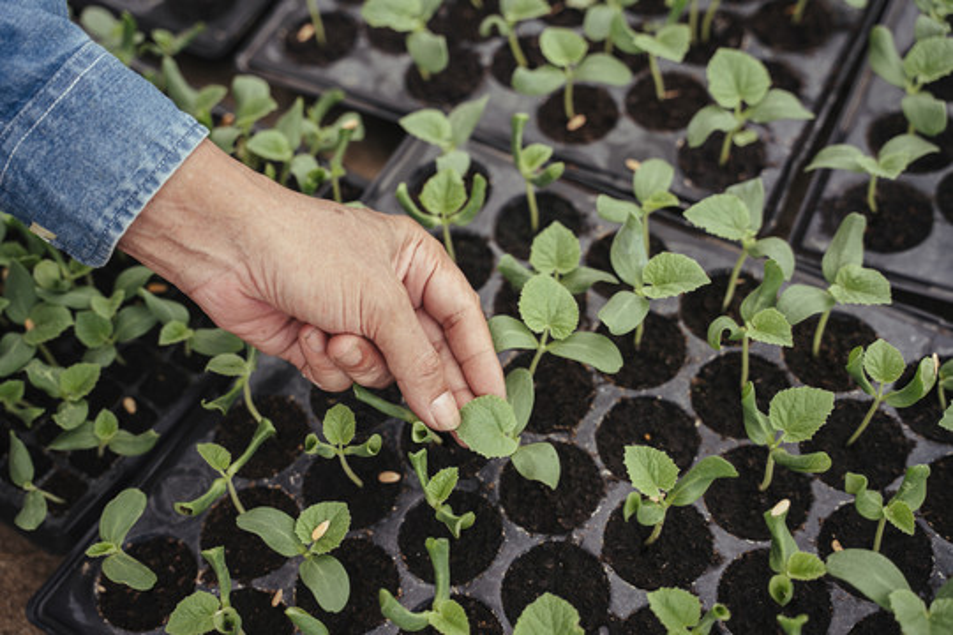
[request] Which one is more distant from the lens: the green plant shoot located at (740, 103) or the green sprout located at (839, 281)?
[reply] green plant shoot
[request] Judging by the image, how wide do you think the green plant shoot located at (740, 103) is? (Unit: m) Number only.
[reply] 0.046
